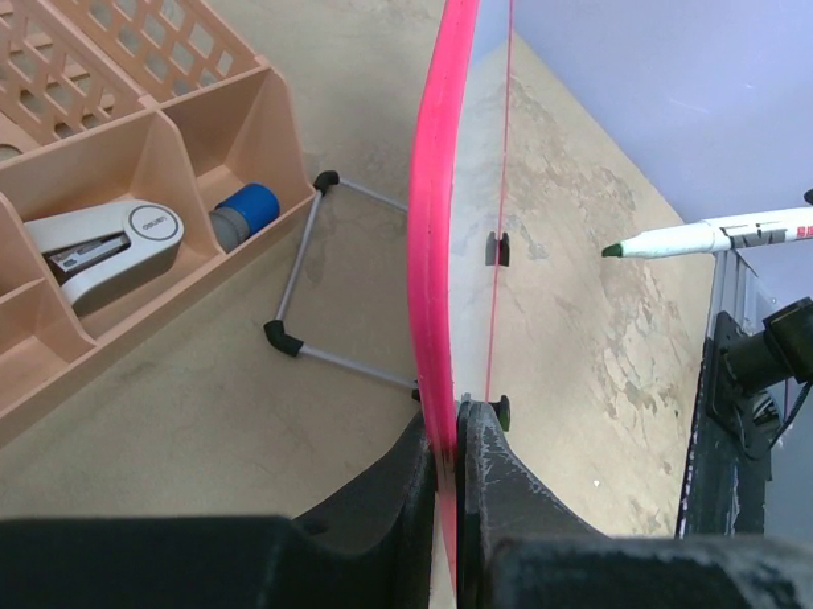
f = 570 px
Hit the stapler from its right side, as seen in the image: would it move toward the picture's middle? no
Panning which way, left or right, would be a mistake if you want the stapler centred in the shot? right
